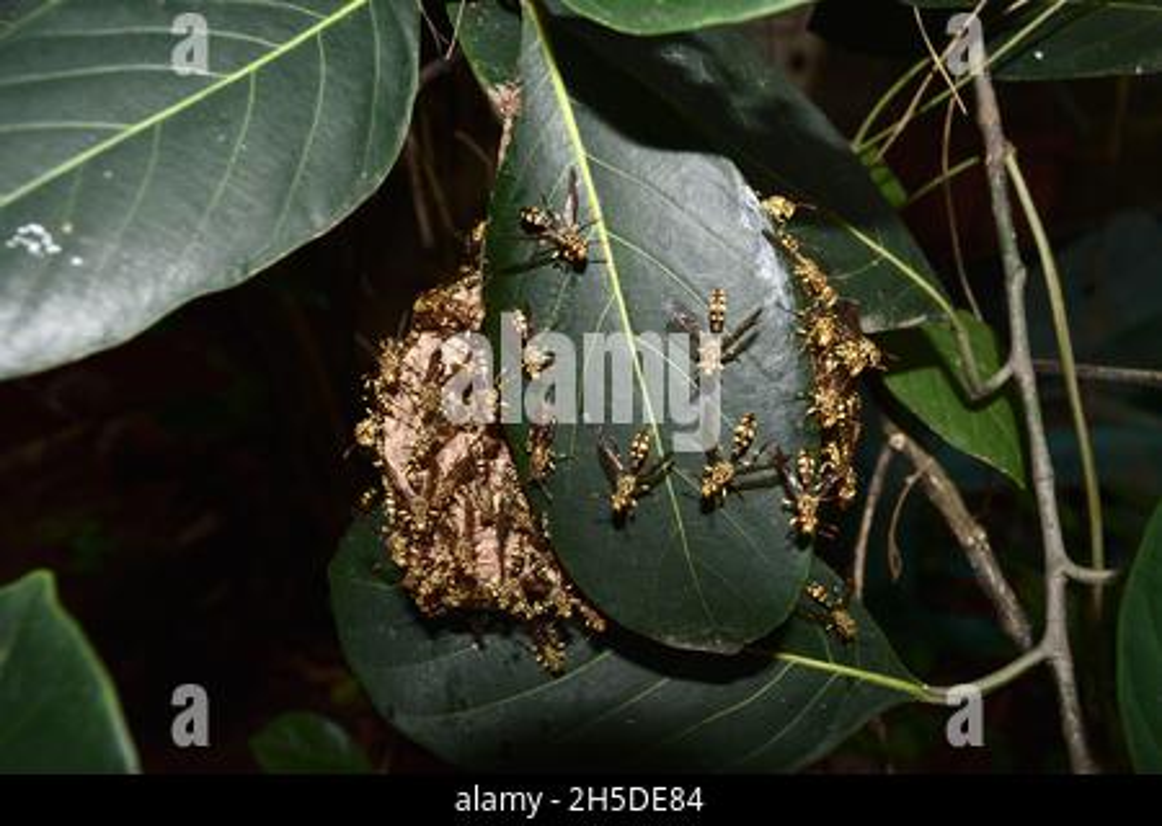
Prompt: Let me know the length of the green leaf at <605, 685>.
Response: 10.9 centimeters end to end.

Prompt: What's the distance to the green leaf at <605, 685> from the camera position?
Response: Roughly 33.0 centimeters.

